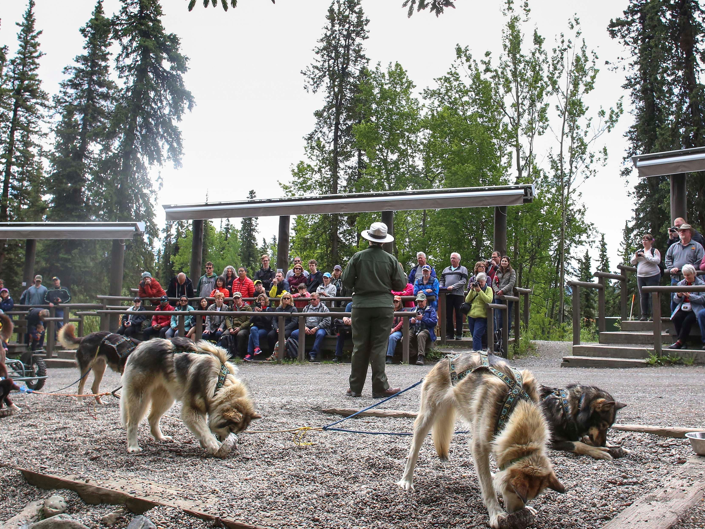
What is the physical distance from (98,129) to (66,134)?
306cm

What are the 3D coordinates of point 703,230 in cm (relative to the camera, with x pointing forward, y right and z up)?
(2381, 1424, 138)

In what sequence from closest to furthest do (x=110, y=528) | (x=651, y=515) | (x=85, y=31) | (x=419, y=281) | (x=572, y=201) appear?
(x=651, y=515) < (x=110, y=528) < (x=419, y=281) < (x=572, y=201) < (x=85, y=31)

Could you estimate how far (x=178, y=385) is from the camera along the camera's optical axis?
17.2ft

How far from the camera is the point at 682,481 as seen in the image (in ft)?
11.7

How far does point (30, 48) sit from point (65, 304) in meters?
29.8

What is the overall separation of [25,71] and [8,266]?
12892mm

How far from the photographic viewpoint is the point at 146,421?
6307 millimetres

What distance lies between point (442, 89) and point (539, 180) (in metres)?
6.56

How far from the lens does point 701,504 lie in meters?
3.21

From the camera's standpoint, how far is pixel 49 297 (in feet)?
61.2

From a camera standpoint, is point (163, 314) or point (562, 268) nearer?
point (163, 314)

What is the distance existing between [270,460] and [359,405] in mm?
2438

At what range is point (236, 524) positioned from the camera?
315cm

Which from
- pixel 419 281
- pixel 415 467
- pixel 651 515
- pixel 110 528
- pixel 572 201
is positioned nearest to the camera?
pixel 651 515

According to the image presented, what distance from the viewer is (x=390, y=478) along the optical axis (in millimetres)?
4087

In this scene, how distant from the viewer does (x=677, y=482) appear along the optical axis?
357 centimetres

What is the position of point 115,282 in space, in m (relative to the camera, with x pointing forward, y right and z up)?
(19.90, -7.30, -0.54)

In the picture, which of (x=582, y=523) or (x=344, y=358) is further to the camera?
(x=344, y=358)

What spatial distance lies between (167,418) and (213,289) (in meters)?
9.63

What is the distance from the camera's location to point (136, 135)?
32467mm

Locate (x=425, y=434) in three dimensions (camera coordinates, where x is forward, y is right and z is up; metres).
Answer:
(3.96, 0.47, -1.09)

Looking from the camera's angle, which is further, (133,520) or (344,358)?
(344,358)
